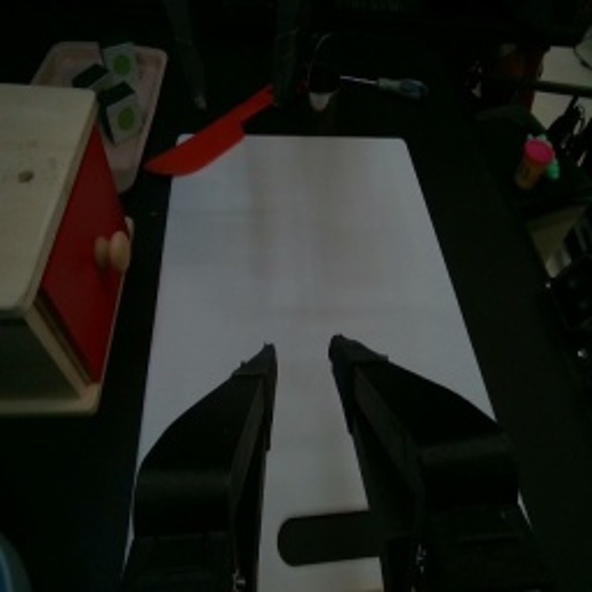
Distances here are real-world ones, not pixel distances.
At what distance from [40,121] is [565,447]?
42.8 centimetres

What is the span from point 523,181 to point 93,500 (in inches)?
32.43

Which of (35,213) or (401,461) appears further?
(35,213)

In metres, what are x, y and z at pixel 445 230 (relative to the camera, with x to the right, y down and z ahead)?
(0.159, -0.059, 0.383)

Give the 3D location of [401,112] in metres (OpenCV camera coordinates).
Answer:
(0.140, -0.195, 0.481)

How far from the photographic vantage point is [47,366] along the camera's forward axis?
0.23m

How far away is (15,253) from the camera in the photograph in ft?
0.63

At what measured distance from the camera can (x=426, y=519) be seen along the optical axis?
7.1 centimetres

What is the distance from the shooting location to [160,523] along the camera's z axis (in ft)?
0.23

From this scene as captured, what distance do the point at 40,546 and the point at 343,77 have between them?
0.51 metres

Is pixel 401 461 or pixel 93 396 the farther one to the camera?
pixel 93 396

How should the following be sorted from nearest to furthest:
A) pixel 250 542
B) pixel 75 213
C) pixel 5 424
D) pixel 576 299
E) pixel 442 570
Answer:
1. pixel 442 570
2. pixel 250 542
3. pixel 75 213
4. pixel 5 424
5. pixel 576 299

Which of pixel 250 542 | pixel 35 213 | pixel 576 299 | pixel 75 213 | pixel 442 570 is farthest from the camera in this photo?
pixel 576 299

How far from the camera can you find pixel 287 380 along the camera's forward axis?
0.29 meters

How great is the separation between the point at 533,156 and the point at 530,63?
117.0 centimetres

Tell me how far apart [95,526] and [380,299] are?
25.8 centimetres

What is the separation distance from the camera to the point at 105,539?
0.749ft

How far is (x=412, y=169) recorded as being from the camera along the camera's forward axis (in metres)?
0.42

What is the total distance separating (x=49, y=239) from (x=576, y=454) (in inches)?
15.25

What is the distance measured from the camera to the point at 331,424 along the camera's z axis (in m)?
0.27

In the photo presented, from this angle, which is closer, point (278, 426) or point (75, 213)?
point (75, 213)

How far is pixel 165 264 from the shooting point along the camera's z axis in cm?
33.0

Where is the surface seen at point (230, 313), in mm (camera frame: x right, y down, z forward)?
(-59, 6, 311)
